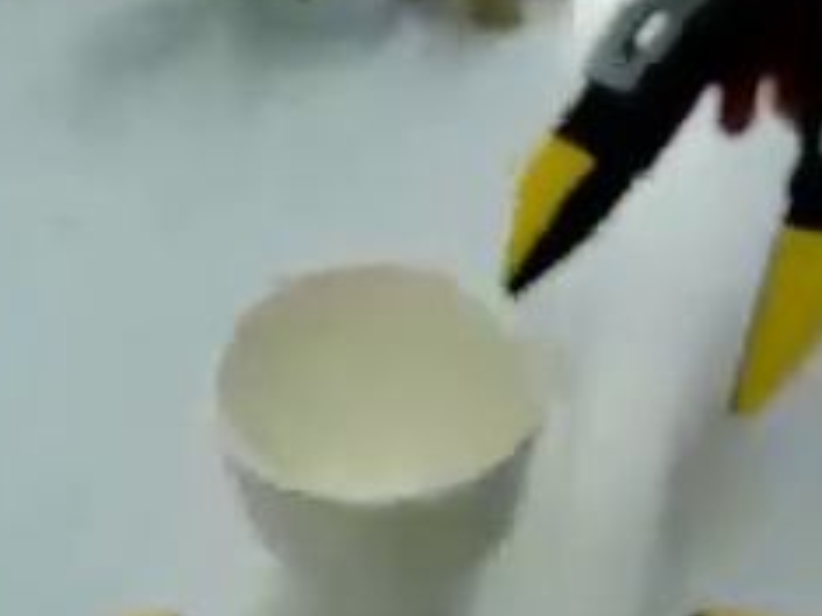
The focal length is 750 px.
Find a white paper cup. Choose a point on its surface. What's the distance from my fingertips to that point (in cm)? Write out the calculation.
Where the fingertips would meet: at (410, 596), depth ≈ 12.4 cm
White paper cup: at (372, 495), depth ≈ 13.9 cm
Ahead = object depth - fingertip depth = 13.9 - 12.4 = 1.5 cm
Right of the fingertips ≈ -0.7 cm
Down from the fingertips ≈ -1.5 cm
Distance = sqrt(ahead^2 + right^2 + down^2) = sqrt(1.5^2 + (-0.7)^2 + (-1.5)^2) = 2.2 cm
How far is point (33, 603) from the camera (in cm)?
22.6
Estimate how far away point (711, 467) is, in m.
0.279
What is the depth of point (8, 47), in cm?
67.1
